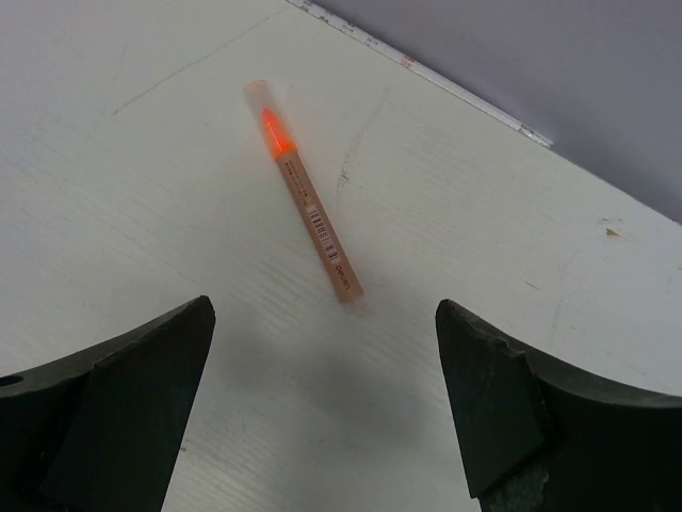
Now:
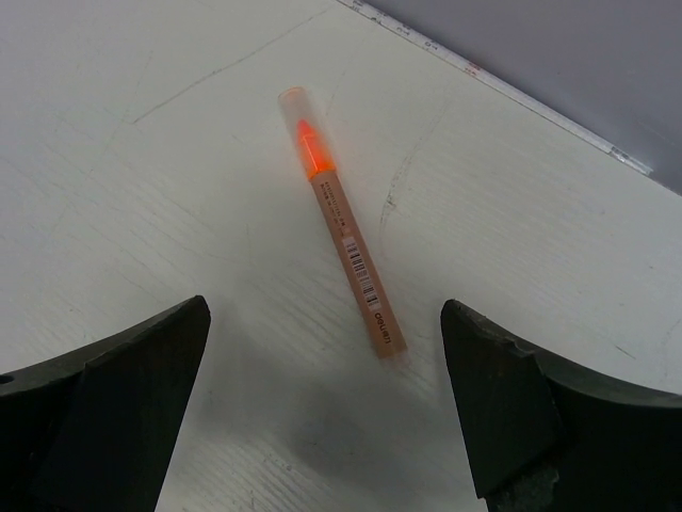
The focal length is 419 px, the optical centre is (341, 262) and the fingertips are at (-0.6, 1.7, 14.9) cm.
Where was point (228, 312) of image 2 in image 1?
[212, 274]
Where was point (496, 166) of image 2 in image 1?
[428, 143]
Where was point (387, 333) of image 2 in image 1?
[346, 281]
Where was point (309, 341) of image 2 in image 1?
[283, 294]
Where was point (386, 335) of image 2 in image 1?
[345, 283]
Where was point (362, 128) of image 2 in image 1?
[317, 114]
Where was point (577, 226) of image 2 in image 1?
[494, 189]
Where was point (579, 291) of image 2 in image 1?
[496, 241]
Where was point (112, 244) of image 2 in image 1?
[103, 223]
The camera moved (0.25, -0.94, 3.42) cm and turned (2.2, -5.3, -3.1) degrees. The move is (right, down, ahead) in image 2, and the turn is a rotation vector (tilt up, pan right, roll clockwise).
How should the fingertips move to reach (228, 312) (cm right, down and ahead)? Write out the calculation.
Same point in image 1: (212, 274)
Lens distortion: small
Without the rotation = (212, 274) rotated by (-2.2, 5.3, 3.1) degrees = (252, 284)
Parallax in y = 284 - 312 = -28 px
Pixels from centre = 284 - 262 = 22 px
Depth = (focal length * move down - pixels from centre * move ahead) / parallax = (419 * (-0.94) - 22 * 3.42) / (-28) = (-393.86 - 75.24) / (-28) = -469.1 / (-28) = 16.8 cm
Right of the camera = (x - centre x) * depth / focal length = (228 - 341) * 16.8 / 419 = -4.5 cm
Down from the camera = (y - centre y) * depth / focal length = (312 - 262) * 16.8 / 419 = 2.0 cm
From the fingertips = (right, down, depth) - fingertips = (-4.5, 2.0, 16.8) - (-0.6, 1.7, 14.9) = (-3.9, 0.3, 1.9) cm
Would the fingertips close on that exact spot? maybe
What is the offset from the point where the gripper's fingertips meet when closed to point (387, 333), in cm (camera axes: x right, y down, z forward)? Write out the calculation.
Same point in image 1: (346, 281)
Lens distortion: small
Without the rotation = (346, 281) rotated by (-2.2, 5.3, 3.1) degrees = (383, 299)
Parallax in y = 299 - 333 = -34 px
Pixels from centre = 299 - 262 = 37 px
Depth = (focal length * move down - pixels from centre * move ahead) / parallax = (419 * (-0.94) - 37 * 3.42) / (-34) = (-393.86 - 126.54) / (-34) = -520.4 / (-34) = 15.3 cm
Right of the camera = (x - centre x) * depth / focal length = (387 - 341) * 15.3 / 419 = 1.7 cm
Down from the camera = (y - centre y) * depth / focal length = (333 - 262) * 15.3 / 419 = 2.6 cm
From the fingertips = (right, down, depth) - fingertips = (1.7, 2.6, 15.3) - (-0.6, 1.7, 14.9) = (2.3, 0.9, 0.4) cm
Would the fingertips close on that exact spot? maybe
